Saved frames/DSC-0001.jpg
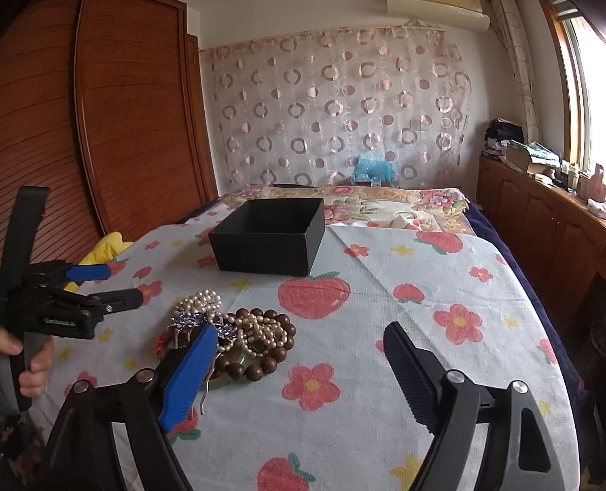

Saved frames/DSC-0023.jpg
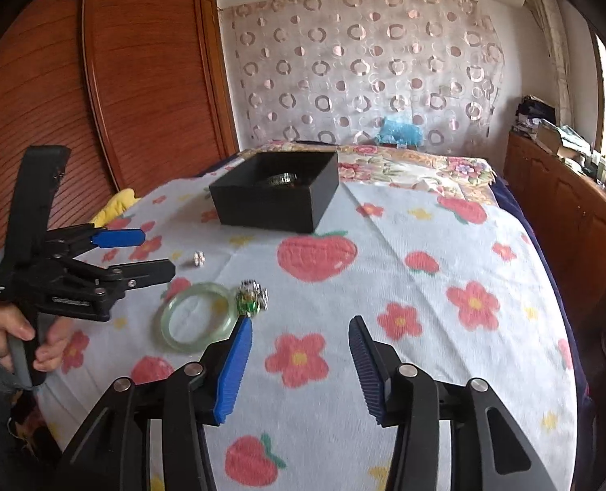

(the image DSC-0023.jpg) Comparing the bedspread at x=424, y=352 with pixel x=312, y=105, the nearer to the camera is the bedspread at x=424, y=352.
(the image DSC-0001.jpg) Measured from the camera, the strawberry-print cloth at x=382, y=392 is 15.4 cm away.
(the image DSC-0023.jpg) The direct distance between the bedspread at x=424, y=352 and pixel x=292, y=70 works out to 222.3 cm.
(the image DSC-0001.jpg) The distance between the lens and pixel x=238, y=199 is 136.6 cm.
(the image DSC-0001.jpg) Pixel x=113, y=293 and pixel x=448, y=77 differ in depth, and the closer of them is pixel x=113, y=293.
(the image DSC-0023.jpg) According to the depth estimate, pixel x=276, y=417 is 12.4 cm from the camera.
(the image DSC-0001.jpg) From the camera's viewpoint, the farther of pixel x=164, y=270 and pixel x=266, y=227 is pixel x=266, y=227.
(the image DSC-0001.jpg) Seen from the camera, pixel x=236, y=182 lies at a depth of 234.2 cm.
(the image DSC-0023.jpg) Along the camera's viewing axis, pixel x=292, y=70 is 172.0 cm out.
